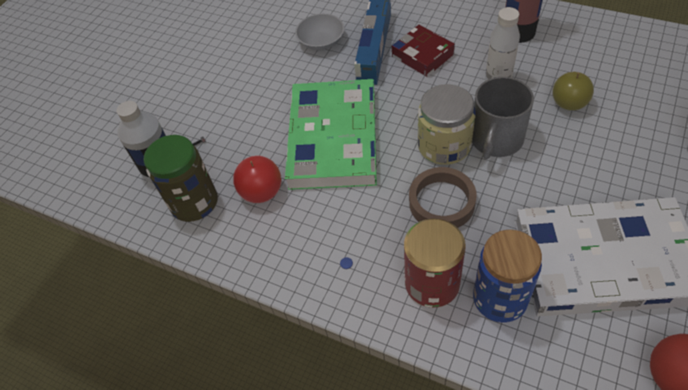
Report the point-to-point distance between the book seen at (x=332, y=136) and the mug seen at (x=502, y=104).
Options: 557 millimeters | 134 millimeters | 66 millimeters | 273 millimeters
273 millimeters
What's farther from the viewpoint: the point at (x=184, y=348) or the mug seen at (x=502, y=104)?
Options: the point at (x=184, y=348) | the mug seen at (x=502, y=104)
the point at (x=184, y=348)
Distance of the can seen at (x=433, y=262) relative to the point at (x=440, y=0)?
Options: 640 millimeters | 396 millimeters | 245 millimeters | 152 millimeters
640 millimeters
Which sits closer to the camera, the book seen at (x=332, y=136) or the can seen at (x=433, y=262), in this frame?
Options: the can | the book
the can
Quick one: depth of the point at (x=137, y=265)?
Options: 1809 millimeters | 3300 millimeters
1809 millimeters
